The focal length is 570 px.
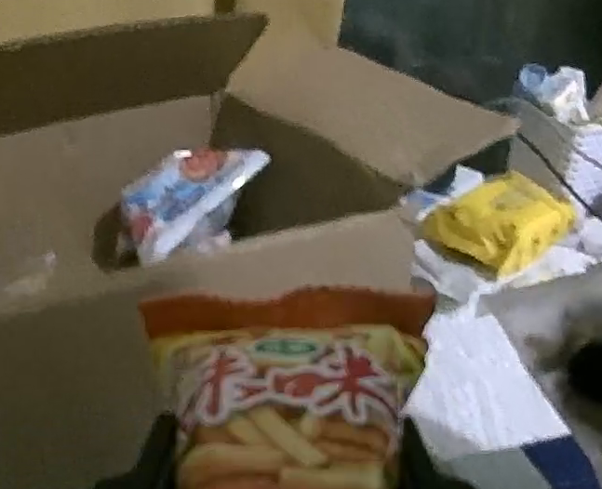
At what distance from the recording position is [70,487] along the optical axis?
0.691ft

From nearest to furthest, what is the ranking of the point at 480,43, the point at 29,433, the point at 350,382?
the point at 350,382 < the point at 29,433 < the point at 480,43

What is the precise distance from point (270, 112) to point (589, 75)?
2.563ft

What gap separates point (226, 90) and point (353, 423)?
384 mm

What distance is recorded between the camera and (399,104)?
1.246ft

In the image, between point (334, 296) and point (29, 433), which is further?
point (29, 433)

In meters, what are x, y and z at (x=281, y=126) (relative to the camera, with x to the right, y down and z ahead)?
(-0.013, -0.081, 0.388)

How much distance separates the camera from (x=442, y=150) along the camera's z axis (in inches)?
12.73

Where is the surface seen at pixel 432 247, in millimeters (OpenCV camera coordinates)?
(106, 2, 453)

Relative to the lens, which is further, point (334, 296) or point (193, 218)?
point (193, 218)

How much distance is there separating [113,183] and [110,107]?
0.062m

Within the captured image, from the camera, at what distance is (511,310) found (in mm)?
171

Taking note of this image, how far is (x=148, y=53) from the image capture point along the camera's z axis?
0.343 metres

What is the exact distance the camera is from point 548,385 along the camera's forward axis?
16.1 cm

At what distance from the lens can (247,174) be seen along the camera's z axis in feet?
1.269

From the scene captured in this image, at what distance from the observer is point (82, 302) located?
19.7 cm

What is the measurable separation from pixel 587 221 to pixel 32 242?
50.0cm

